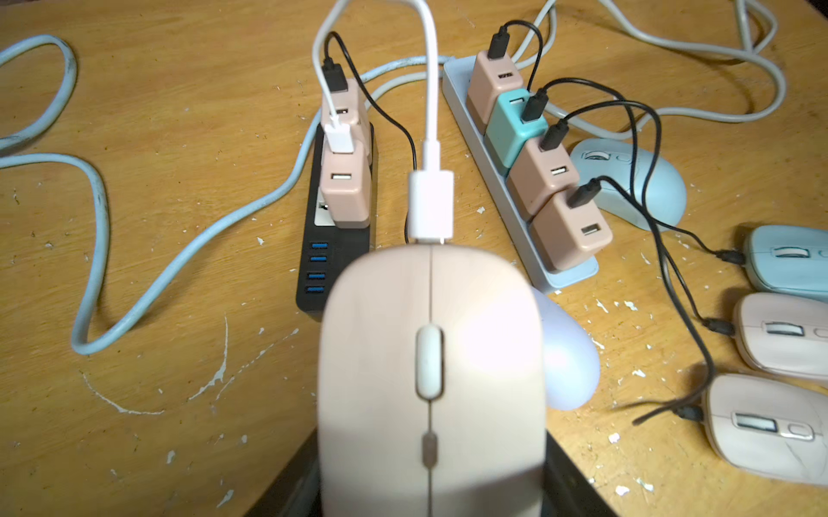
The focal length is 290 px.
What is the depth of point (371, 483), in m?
0.064
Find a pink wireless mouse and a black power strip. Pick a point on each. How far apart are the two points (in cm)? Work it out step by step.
Pink wireless mouse: pixel (432, 410), depth ~ 6.6 cm
Black power strip: pixel (334, 246), depth ~ 20.7 cm
Difference in the image plane ~ 7.7 cm
Depth difference = 20.7 - 6.6 = 14.1 cm
Total distance = sqrt(difference in the image plane**2 + depth difference**2) = sqrt(7.7**2 + 14.1**2) = 16.1 cm
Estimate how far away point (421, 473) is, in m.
0.063
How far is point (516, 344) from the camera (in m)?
0.069
